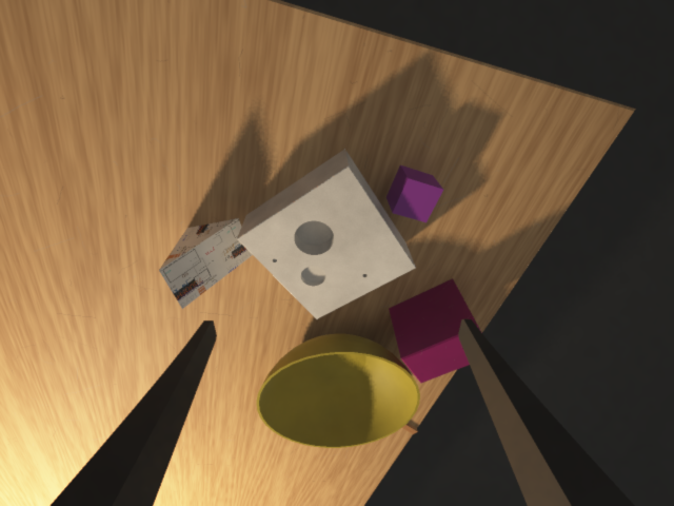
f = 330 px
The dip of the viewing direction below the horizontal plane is 56 degrees.
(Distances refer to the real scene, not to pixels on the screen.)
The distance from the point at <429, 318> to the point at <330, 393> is 202 mm.
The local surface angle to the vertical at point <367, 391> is 46 degrees.
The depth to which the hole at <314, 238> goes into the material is 16 mm.
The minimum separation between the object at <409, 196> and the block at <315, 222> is 8 mm.
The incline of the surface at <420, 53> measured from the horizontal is 1 degree.
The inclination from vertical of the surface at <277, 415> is 21 degrees.
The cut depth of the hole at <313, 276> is 5 mm.
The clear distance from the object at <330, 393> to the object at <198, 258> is 111 mm.
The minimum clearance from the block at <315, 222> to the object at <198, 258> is 9 mm.
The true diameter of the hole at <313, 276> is 24 mm.
